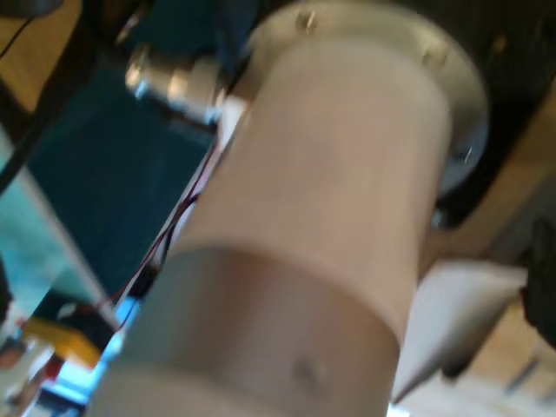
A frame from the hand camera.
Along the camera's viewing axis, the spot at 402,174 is 188mm out.
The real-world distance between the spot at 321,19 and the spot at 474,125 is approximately 79mm.
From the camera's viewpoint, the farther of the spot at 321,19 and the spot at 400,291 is the spot at 321,19.
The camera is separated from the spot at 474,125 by 226mm.
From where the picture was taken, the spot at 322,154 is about 181mm away.
